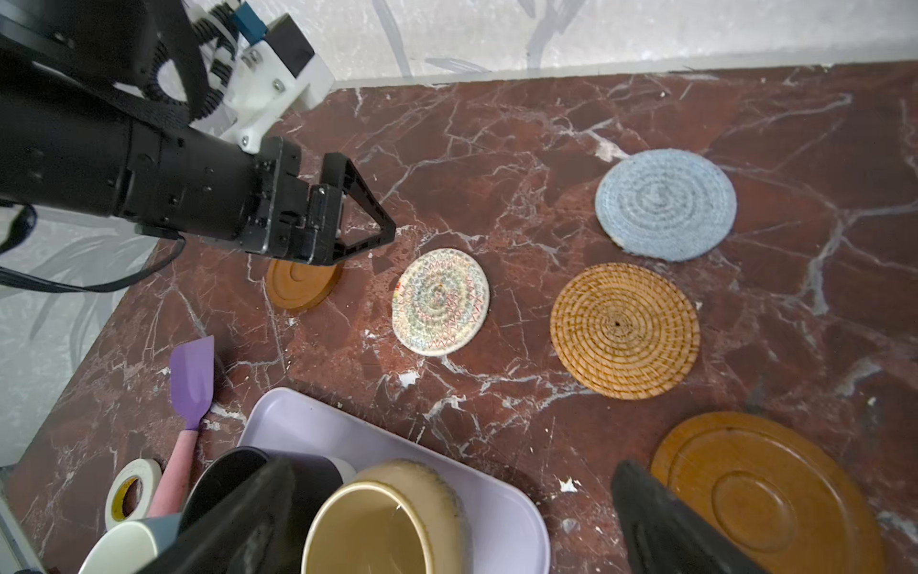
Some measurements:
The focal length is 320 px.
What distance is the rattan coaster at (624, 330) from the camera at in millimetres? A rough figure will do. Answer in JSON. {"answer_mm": 261}
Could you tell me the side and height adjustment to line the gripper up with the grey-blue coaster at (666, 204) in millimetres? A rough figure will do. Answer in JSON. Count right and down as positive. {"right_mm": 198, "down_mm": -22}
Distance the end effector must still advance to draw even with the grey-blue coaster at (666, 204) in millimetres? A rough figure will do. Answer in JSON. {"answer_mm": 223}
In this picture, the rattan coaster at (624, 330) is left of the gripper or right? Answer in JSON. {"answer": "right"}
